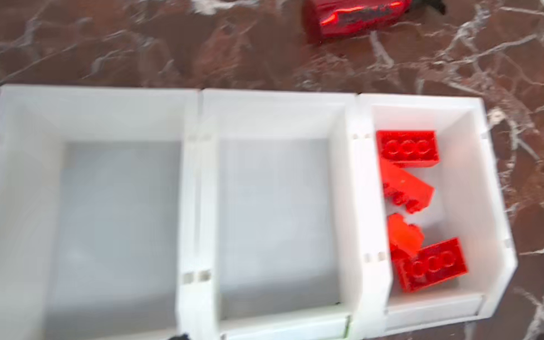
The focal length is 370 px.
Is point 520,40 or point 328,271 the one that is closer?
point 328,271

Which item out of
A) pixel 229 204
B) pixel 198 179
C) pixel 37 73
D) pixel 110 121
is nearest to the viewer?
pixel 198 179

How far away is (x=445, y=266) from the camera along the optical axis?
1.066ft

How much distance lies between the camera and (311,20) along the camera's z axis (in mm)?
374

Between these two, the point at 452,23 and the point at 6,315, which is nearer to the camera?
the point at 6,315

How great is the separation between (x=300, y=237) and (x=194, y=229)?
0.110m

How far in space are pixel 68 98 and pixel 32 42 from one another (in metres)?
0.133

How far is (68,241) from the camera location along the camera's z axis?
1.118 feet

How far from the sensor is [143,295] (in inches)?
13.07

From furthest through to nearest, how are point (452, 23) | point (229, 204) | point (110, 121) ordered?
1. point (452, 23)
2. point (229, 204)
3. point (110, 121)

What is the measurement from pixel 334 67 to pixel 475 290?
0.249m

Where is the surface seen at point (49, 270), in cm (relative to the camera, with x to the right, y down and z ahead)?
(-15.9, 6.9, 33.4)

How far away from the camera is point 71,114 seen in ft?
1.009

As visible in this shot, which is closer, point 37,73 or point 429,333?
point 429,333

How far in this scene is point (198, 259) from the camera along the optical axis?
0.867 feet

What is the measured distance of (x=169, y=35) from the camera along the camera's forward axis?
393mm

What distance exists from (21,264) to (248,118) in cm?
17.3

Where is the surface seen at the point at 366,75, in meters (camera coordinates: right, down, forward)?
(0.105, -0.097, 0.396)

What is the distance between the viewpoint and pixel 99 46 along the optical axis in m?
0.386

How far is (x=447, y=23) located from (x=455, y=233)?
0.245 m

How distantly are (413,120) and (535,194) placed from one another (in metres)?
0.183

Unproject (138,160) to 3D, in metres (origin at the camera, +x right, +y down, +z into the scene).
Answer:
(-0.107, -0.009, 0.358)

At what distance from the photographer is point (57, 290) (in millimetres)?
331
